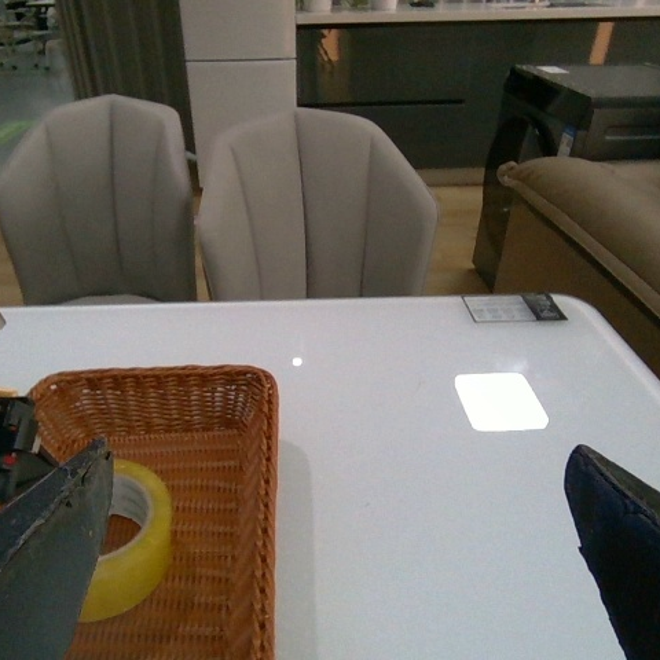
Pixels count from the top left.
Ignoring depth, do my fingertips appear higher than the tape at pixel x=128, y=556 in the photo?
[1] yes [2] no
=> [1]
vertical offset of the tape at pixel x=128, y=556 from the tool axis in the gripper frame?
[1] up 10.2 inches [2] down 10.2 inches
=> [2]
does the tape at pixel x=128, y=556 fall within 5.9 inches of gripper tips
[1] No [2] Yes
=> [1]
